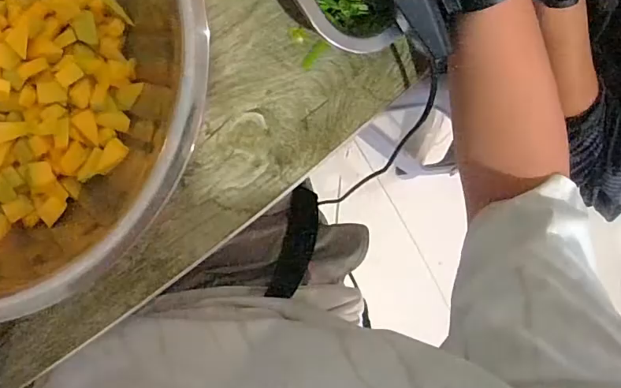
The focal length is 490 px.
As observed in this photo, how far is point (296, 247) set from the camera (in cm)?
44.1

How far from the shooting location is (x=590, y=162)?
42.6 centimetres

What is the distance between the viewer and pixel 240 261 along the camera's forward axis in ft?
1.42

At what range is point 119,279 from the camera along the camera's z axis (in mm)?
324

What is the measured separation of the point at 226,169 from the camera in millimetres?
344

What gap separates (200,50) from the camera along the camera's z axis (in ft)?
0.72

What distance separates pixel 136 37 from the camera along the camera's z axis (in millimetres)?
292

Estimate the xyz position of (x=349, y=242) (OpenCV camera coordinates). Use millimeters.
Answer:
(38, 45, 461)

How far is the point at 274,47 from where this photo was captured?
345 mm

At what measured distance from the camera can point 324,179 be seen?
121.5 centimetres
